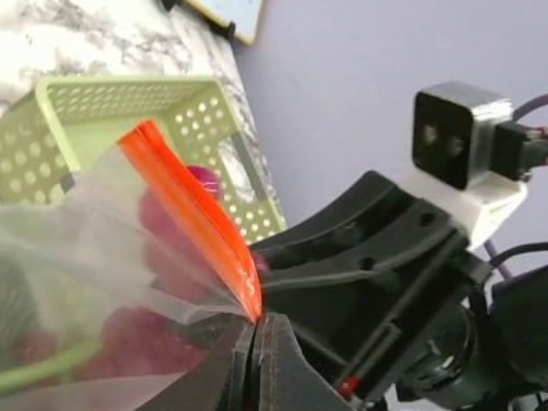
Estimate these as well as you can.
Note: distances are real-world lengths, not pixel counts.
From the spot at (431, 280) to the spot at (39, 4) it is 18.1 inches.
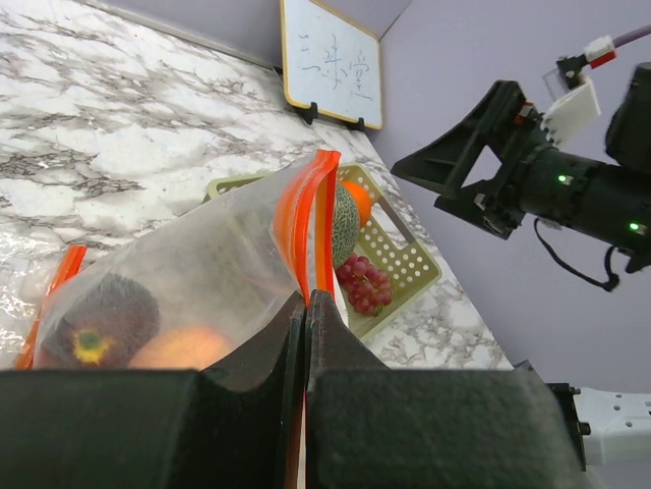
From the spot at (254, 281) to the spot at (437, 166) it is 9.6 inches.
